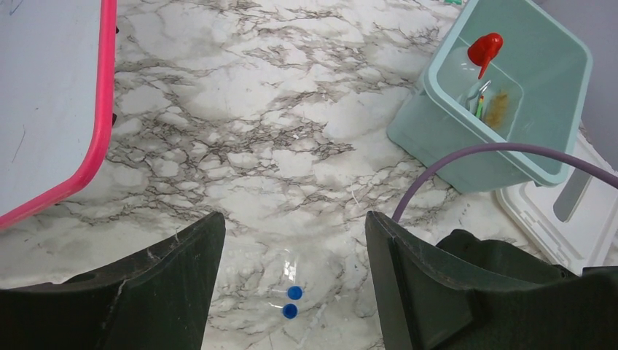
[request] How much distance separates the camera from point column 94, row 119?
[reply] 14.0 centimeters.
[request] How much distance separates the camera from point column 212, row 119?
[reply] 42.1 centimeters.
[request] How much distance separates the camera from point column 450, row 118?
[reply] 37.7 centimeters.
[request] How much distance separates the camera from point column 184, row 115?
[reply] 41.1 centimeters.
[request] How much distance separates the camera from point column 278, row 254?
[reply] 39.1 centimeters.
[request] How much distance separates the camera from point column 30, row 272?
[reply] 31.3 centimeters.
